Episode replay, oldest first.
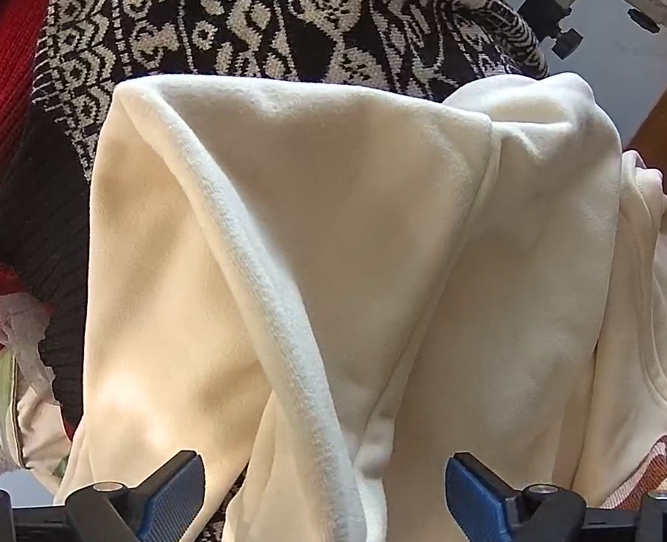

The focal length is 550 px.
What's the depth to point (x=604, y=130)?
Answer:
Roughly 21.6 cm.
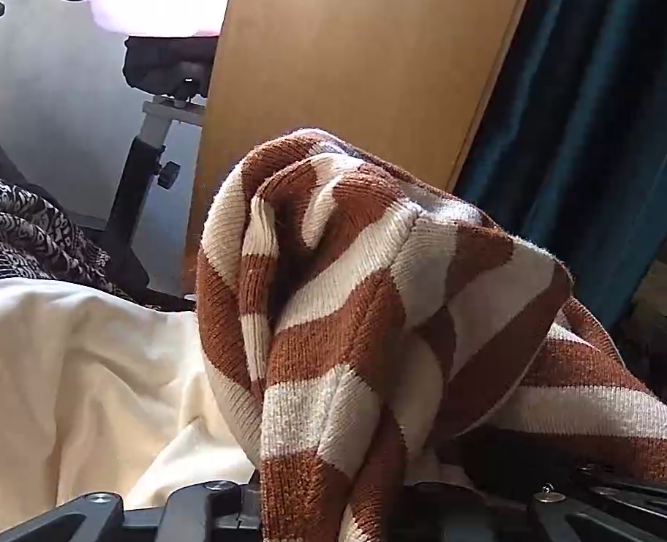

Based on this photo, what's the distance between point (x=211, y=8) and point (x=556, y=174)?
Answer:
Around 61.4 cm, point to point.
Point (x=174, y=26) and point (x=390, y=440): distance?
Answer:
approx 89.0 cm
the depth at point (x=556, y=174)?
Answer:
Looks like 48.1 cm.
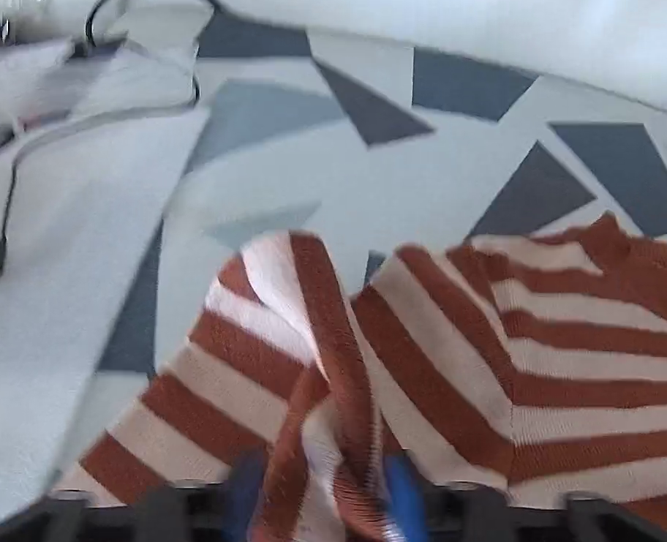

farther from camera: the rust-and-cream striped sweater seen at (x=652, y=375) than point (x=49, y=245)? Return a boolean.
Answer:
False
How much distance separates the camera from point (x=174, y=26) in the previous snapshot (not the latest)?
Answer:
81.7 cm, roughly.
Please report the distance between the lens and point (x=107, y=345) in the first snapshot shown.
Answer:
Roughly 17.5 cm.
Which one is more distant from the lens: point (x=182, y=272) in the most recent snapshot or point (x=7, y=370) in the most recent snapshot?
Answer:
I'd go with point (x=182, y=272) in the most recent snapshot.
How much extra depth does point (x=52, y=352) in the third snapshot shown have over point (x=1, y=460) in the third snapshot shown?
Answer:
Looks like 3.8 cm.
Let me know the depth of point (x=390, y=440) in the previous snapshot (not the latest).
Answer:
I'd estimate 9.4 cm.
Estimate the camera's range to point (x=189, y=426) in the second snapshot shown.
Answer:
40.3 cm, roughly.
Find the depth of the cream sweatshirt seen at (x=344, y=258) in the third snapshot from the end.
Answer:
It's roughly 14.2 cm from the lens.
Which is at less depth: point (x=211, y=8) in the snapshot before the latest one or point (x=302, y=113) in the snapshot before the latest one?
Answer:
Point (x=302, y=113) in the snapshot before the latest one is nearer.
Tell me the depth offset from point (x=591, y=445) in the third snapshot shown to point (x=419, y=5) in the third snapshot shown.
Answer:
Around 23.9 cm deeper.
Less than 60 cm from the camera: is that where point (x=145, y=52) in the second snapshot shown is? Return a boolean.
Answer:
False
